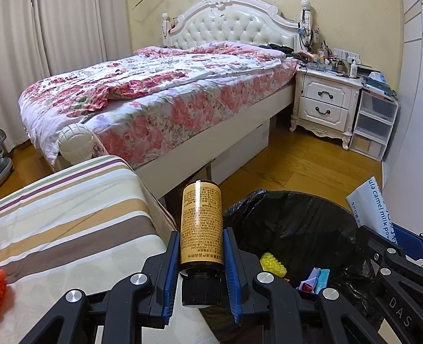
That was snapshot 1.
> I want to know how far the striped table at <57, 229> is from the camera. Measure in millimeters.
196
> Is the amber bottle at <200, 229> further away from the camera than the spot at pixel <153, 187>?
No
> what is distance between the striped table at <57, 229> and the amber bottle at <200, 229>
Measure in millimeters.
196
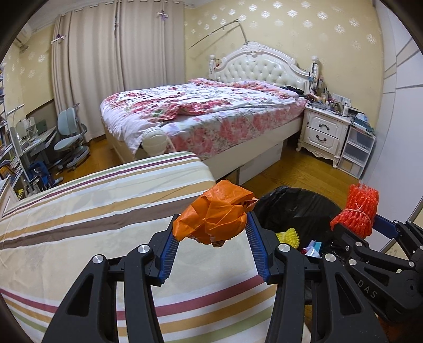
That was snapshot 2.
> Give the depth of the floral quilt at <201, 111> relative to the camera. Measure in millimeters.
709
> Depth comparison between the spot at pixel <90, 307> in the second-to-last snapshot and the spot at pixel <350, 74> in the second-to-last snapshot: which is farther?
spot at pixel <350, 74> in the second-to-last snapshot
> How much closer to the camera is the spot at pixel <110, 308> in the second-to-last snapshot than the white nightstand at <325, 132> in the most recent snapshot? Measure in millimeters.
1293
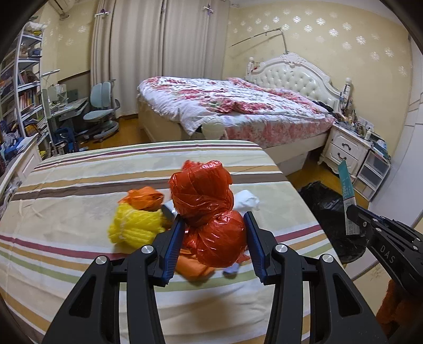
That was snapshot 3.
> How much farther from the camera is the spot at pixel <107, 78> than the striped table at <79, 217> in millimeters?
1583
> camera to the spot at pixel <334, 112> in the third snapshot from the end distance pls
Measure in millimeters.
1432
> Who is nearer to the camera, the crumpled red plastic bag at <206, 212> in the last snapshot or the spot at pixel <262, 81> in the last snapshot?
crumpled red plastic bag at <206, 212> in the last snapshot
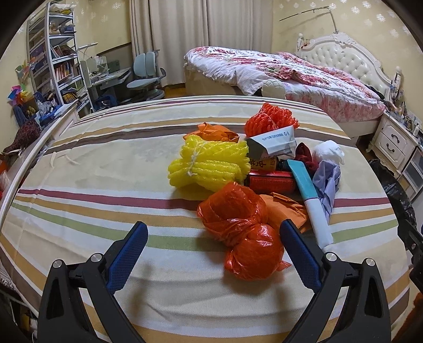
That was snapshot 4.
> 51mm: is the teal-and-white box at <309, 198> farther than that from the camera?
Yes
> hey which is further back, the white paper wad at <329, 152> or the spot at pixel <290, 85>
spot at pixel <290, 85>
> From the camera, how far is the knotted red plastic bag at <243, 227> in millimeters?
107
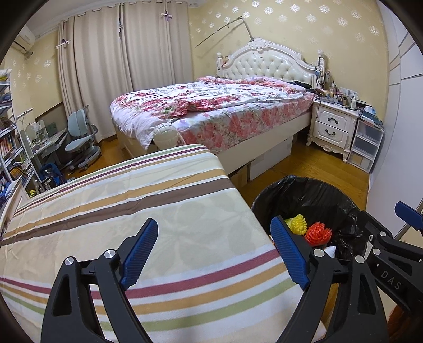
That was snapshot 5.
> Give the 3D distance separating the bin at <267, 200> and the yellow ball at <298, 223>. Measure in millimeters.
99
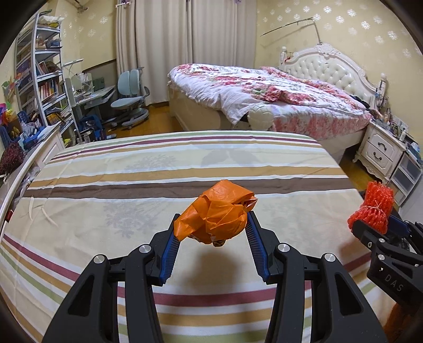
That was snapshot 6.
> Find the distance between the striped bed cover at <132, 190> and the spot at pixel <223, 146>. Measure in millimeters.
180
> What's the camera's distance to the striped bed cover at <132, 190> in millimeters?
218
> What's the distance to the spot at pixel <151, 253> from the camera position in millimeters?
70
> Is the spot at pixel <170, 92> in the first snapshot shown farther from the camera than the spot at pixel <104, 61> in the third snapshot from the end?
No
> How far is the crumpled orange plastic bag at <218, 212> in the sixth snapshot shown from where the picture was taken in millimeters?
94
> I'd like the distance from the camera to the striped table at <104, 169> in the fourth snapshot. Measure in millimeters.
202
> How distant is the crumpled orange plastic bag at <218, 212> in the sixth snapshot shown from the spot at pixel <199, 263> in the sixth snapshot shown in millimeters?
82
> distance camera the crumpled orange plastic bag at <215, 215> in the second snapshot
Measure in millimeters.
93
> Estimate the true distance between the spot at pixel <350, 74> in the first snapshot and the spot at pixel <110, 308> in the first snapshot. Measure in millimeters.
1953
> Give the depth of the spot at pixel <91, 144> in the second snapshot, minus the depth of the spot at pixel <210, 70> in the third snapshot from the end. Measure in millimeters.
1201
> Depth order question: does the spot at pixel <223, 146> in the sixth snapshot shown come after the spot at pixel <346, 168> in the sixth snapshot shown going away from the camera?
No
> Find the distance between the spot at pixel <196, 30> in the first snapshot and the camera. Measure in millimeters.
2159
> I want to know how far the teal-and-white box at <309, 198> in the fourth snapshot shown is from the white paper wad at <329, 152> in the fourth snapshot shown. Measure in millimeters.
66
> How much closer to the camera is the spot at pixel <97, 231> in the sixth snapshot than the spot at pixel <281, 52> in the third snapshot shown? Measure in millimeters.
1740
